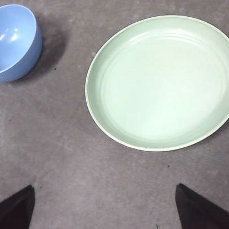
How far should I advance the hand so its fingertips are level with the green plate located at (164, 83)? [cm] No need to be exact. Along where the gripper points, the separation between its tips and the green plate located at (164, 83) is 25 cm.
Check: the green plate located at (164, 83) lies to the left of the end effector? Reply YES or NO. NO.
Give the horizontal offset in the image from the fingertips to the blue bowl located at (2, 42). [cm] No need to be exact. Taken left-right from the claw, the blue bowl located at (2, 42) is located 18 cm left.
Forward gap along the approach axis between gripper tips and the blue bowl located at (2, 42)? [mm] Depth-wise, along the approach, the blue bowl located at (2, 42) lies in front of the fingers by 371 mm.
